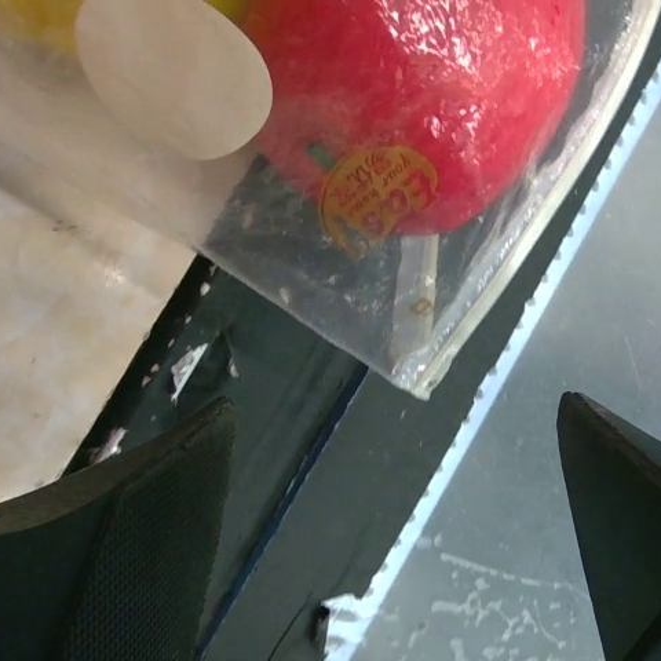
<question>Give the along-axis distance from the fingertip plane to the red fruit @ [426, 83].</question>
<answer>About 0.024 m.</answer>
